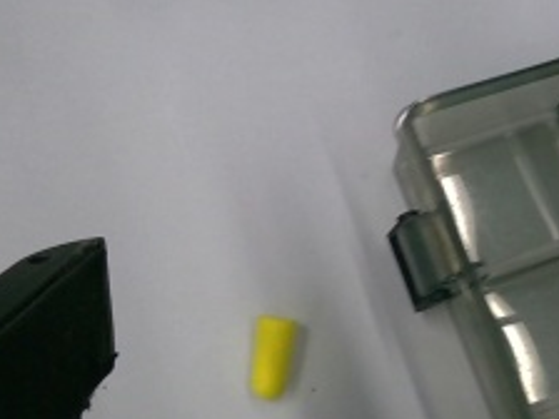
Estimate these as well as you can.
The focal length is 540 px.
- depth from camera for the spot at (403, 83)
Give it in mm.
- 196 mm.
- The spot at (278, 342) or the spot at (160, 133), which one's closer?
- The spot at (278, 342).
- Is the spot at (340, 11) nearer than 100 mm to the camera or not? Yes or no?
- No.
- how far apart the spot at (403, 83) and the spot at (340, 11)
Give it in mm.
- 39 mm.
